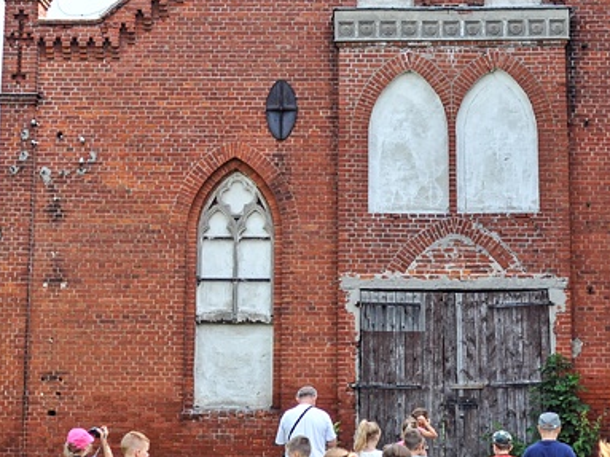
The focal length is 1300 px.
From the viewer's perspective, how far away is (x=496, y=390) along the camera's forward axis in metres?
17.5

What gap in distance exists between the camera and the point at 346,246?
1780 centimetres

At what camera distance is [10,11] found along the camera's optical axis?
61.1 feet

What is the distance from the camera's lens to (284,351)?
17.8 meters

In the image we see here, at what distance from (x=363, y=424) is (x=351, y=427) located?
24.8ft

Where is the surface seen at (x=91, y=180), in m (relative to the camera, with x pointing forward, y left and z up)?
(18.30, 2.94, 0.67)

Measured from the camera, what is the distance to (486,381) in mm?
17497

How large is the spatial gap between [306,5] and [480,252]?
14.0 feet

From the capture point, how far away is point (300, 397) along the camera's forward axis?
1236 cm

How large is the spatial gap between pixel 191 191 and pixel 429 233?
332cm

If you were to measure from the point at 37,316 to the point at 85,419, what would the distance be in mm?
1542

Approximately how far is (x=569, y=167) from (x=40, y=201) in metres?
7.30

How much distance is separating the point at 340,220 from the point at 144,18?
4.03 m

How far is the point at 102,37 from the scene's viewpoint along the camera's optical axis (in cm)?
1849

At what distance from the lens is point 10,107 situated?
727 inches

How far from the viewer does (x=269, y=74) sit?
60.0 ft

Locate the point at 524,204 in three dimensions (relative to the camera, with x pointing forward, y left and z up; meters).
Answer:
(17.75, -3.02, 0.33)

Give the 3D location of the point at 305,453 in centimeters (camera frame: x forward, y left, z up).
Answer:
(889, -1, -151)
